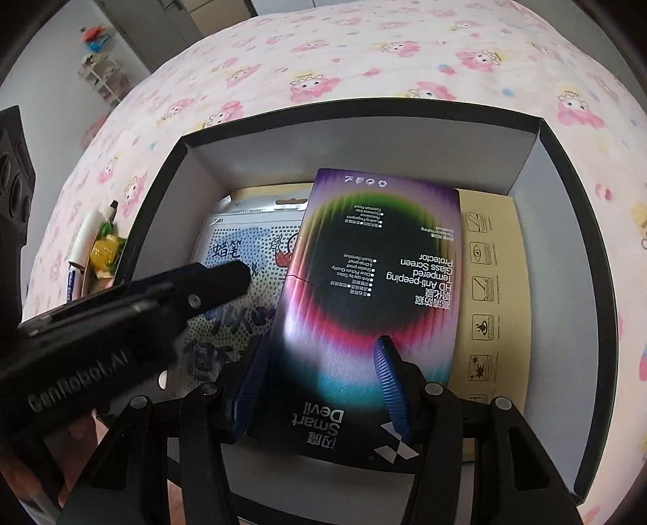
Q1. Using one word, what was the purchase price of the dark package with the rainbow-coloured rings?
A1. Unknown

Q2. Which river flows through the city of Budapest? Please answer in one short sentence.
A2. The Danube flows through Budapest.

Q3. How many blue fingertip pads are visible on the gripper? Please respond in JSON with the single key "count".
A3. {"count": 2}

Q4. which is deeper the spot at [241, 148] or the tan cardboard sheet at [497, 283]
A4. spot at [241, 148]

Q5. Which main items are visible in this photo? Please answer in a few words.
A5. Storage box, colourful packages, patterned sheet, gripper.

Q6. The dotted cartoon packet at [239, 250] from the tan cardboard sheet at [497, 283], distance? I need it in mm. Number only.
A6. 198

